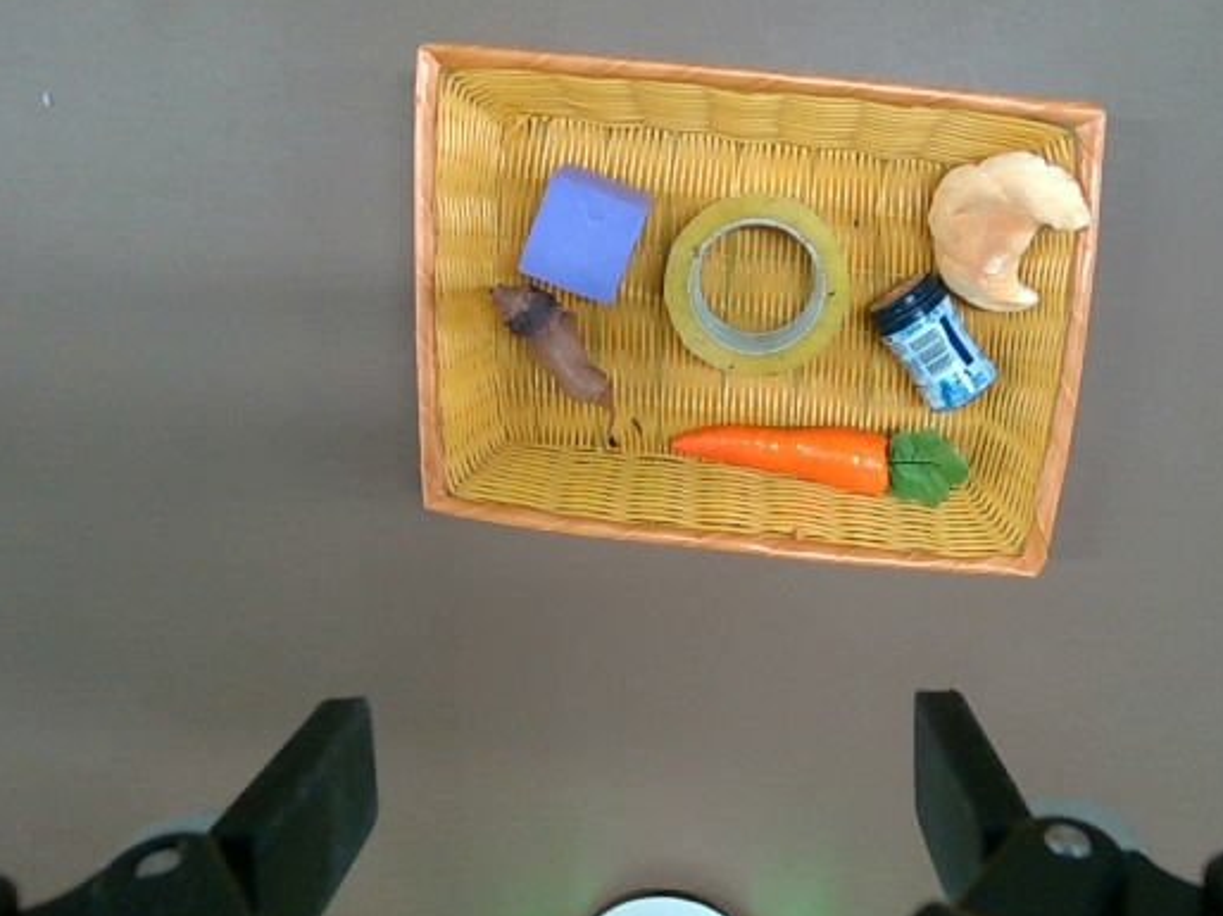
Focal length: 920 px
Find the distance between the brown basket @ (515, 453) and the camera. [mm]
614 millimetres

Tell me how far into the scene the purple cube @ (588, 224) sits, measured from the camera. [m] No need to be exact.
0.53 metres

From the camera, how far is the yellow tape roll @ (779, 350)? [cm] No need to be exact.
57 centimetres

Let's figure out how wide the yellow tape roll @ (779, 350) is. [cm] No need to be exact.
11 centimetres

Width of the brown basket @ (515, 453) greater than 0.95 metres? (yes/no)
no

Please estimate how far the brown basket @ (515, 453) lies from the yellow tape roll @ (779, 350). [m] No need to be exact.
0.19 metres

